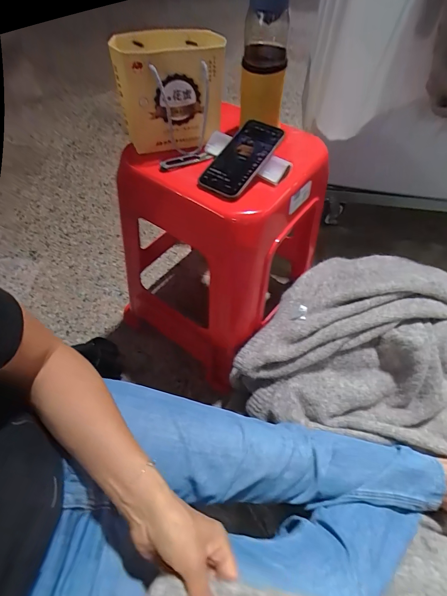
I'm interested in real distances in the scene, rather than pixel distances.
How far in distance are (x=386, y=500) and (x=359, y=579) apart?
17.5cm

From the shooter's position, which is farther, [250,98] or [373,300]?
[373,300]

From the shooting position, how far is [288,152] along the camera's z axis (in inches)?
21.43

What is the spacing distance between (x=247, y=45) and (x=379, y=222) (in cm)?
71.3

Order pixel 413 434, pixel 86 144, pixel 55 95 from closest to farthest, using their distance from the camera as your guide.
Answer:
1. pixel 413 434
2. pixel 86 144
3. pixel 55 95

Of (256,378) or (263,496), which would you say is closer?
(263,496)

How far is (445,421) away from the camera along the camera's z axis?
68.1 cm

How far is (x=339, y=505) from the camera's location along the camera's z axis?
0.540 m

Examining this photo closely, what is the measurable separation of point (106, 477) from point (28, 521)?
0.075 meters

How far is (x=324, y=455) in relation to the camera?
53.7cm

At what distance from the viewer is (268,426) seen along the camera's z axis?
21.74 inches

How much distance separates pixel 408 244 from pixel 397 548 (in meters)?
0.865

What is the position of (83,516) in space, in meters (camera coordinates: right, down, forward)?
(-0.157, 0.244, 0.368)

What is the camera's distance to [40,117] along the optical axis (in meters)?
1.470

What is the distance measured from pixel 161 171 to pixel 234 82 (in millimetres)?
218

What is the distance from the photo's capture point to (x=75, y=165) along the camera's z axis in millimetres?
1253

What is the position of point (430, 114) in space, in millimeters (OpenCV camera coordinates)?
(473, -421, 753)

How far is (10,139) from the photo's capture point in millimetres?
1310

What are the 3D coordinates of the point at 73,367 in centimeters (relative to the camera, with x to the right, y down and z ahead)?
(-16.6, 7.7, 36.5)

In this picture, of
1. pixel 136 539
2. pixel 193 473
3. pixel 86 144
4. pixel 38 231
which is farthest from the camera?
pixel 86 144

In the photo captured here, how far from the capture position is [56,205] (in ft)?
3.726

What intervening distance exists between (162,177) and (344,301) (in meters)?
0.425

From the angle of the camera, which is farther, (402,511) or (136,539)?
(402,511)
